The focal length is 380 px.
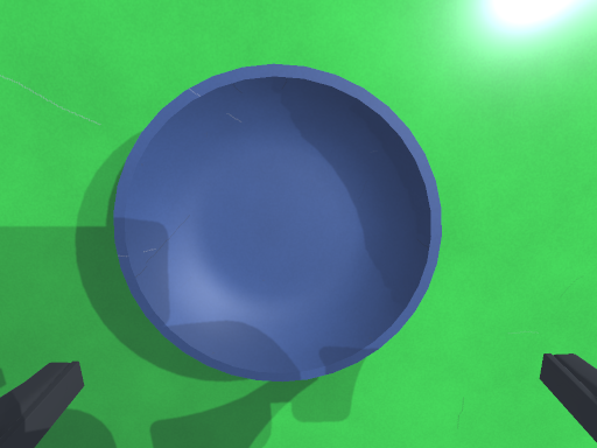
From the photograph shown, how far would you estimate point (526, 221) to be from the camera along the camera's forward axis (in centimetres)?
12.6

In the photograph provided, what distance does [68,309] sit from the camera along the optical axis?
0.133 m

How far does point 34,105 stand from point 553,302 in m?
0.183

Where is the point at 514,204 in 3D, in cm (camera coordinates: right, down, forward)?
(7.1, -0.6, 12.5)

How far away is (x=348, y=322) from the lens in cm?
12.2

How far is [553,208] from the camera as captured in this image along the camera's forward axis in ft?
0.411

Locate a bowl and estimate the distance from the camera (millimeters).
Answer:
(278,223), 122 millimeters

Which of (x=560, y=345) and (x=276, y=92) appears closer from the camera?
(x=276, y=92)

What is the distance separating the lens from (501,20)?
0.112 m

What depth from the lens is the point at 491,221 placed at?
0.414 ft

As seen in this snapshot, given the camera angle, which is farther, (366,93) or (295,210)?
(295,210)

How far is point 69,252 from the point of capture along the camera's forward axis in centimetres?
12.8

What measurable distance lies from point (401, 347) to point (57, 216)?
4.96 inches

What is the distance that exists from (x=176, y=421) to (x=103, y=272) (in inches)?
2.50

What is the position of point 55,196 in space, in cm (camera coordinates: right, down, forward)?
(-7.9, -0.9, 12.3)

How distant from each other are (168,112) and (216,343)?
0.070 meters

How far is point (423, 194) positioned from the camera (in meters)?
0.105

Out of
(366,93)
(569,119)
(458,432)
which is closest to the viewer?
(366,93)
